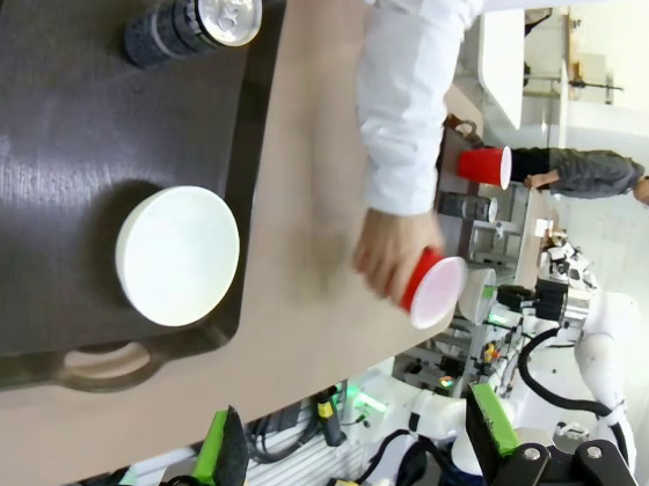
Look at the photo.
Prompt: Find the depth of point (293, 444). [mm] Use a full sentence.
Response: The distance between the lens and point (293, 444) is 1196 mm.

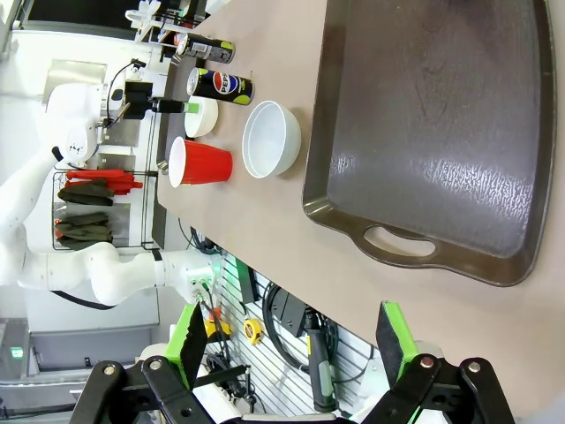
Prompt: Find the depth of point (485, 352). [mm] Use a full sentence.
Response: The distance between the lens and point (485, 352) is 242 mm.

